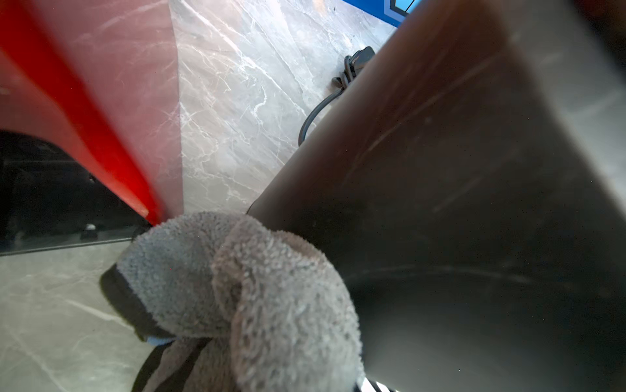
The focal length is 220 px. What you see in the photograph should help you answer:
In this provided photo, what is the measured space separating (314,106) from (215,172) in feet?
0.491

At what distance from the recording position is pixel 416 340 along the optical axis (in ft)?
0.211

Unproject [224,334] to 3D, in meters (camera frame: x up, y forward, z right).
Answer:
(-0.041, 0.068, -0.025)

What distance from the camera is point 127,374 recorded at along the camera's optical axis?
13.3cm

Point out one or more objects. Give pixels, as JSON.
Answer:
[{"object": "red coffee machine", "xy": [85, 112]}, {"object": "grey fluffy cloth", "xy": [271, 288]}]

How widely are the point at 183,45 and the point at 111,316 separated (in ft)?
0.760

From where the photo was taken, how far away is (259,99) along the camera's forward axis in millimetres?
245

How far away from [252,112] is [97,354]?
211 mm

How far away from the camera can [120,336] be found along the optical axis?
0.137 metres

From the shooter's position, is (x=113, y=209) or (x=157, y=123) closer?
(x=113, y=209)

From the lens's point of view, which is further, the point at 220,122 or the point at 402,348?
the point at 220,122

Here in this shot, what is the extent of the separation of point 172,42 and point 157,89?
0.059 m

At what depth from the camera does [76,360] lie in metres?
0.126

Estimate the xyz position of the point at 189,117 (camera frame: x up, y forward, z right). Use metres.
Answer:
(0.065, 0.203, -0.109)

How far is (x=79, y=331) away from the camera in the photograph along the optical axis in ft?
0.427

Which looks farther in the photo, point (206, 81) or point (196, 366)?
point (206, 81)

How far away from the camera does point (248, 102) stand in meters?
0.238

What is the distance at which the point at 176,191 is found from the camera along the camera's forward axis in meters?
0.178
